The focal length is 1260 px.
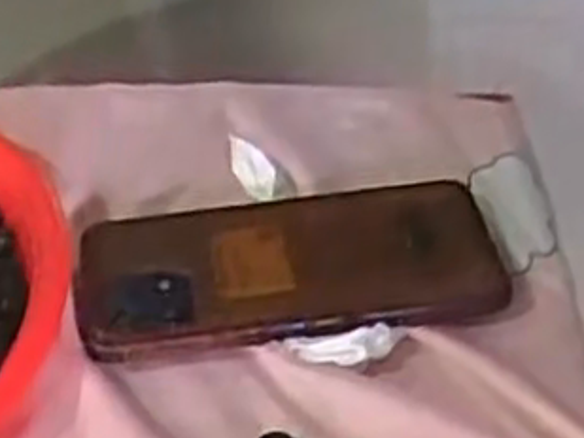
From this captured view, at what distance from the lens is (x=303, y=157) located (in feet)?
1.82

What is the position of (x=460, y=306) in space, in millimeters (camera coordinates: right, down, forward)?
(65, 34, 489)

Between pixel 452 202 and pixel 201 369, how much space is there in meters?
0.13

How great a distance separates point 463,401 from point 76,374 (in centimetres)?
14.1

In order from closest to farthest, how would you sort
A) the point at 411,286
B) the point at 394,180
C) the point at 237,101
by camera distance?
the point at 411,286
the point at 394,180
the point at 237,101

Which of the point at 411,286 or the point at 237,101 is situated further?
the point at 237,101

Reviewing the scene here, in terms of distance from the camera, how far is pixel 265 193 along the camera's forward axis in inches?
21.31

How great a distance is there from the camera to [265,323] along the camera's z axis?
0.48m

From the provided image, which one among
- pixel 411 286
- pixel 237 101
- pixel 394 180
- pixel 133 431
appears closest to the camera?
pixel 133 431

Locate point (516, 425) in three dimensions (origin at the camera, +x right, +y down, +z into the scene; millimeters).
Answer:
(78, 72, 439)

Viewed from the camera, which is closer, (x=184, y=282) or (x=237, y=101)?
(x=184, y=282)

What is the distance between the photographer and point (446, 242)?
1.652 ft

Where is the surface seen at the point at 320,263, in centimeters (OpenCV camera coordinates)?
(1.1, 1.7, 49.5)

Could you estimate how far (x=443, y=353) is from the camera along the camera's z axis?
1.546 feet

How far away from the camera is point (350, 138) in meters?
0.57

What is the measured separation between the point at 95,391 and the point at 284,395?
69 millimetres

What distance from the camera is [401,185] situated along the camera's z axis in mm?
537

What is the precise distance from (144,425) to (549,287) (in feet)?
0.56

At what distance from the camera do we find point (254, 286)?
48.5cm

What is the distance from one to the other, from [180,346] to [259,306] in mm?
34

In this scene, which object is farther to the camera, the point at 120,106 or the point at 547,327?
the point at 120,106

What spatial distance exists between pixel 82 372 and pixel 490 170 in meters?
0.21

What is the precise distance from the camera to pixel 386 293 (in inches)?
19.18
